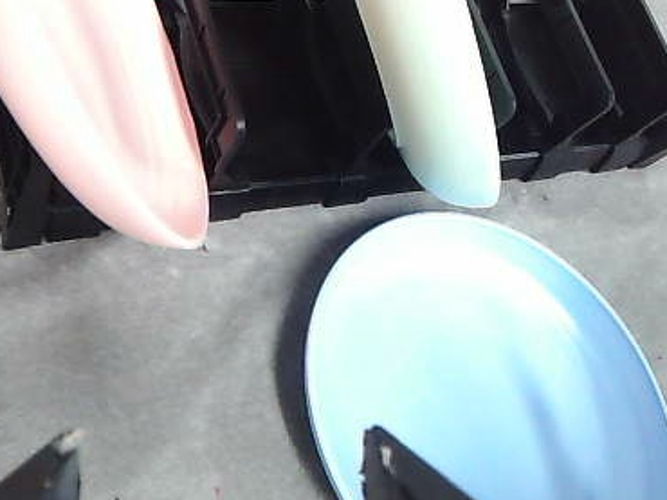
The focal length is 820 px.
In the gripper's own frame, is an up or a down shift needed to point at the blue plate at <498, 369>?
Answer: In the gripper frame, pointing straight at the blue plate at <498, 369> requires the gripper to move down.
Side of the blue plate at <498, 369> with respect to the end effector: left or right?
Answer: Relative to the gripper, the blue plate at <498, 369> is on the right.
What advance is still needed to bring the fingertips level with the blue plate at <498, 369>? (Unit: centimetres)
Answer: For the fingertips to be even with the blue plate at <498, 369>, the arm must advance 26.6 cm.
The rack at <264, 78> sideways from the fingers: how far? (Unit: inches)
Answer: The sideways correction needed to align the end effector with the rack at <264, 78> is 0.8 in right.
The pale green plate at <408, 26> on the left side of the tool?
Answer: no
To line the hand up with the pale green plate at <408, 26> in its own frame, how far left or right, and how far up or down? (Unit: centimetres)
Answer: Aligning the claw with the pale green plate at <408, 26> in the gripper's own frame takes 6.6 cm right and 4.6 cm up.
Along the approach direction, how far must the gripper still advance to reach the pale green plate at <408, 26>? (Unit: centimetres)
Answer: To be level with the pale green plate at <408, 26>, the gripper must still advance 20.1 cm.
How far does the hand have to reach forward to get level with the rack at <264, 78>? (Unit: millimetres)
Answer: The approach-axis offset between the TCP and the rack at <264, 78> is 320 mm.
